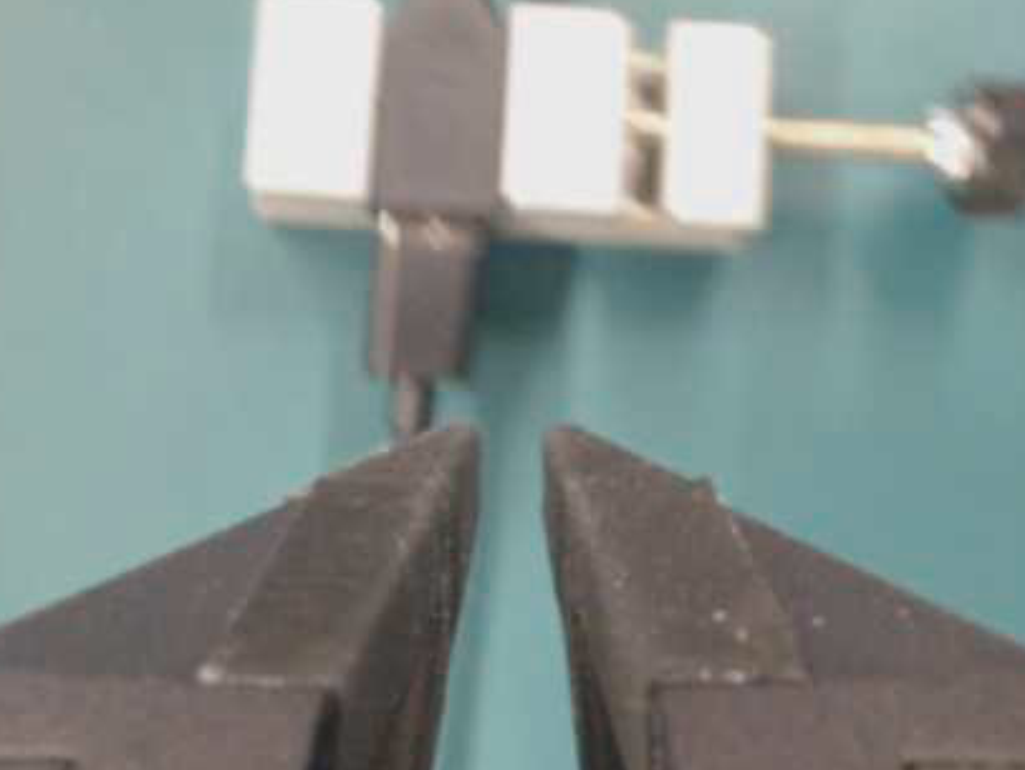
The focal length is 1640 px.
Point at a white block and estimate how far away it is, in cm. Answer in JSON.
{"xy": [319, 39], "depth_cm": 22.9}
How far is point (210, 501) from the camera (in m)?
0.243
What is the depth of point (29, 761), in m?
0.080
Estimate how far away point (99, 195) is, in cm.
24.7
